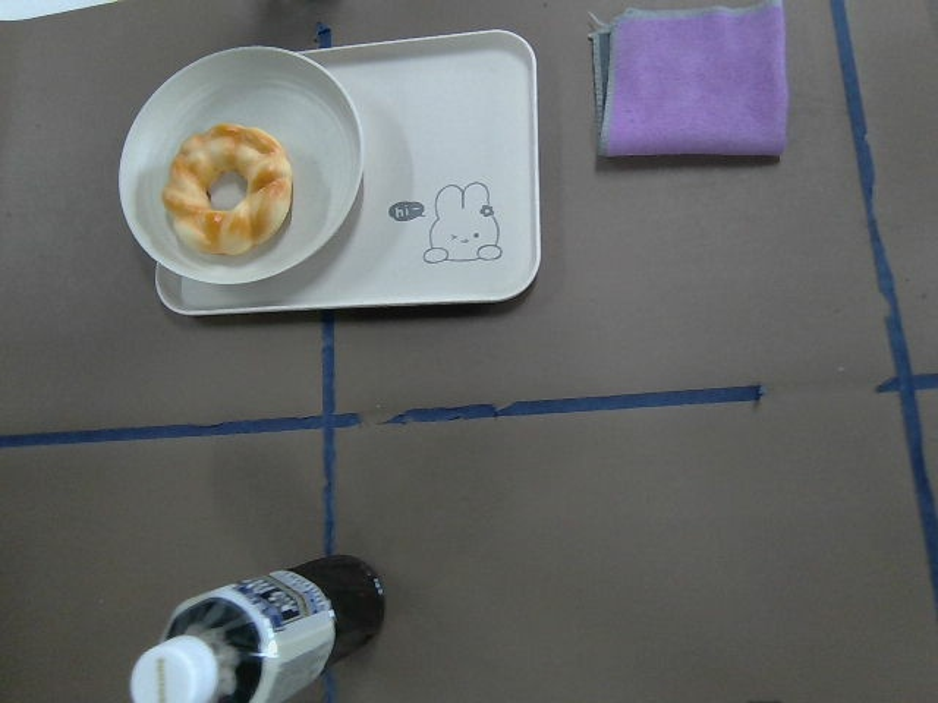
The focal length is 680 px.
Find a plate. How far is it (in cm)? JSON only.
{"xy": [271, 88], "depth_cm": 55.7}
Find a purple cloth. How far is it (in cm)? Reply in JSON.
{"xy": [695, 81], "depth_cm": 49.2}
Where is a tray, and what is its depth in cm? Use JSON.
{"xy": [441, 227], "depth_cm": 51.9}
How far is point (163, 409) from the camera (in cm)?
53.3
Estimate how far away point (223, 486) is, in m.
0.512
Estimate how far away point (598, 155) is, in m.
0.509
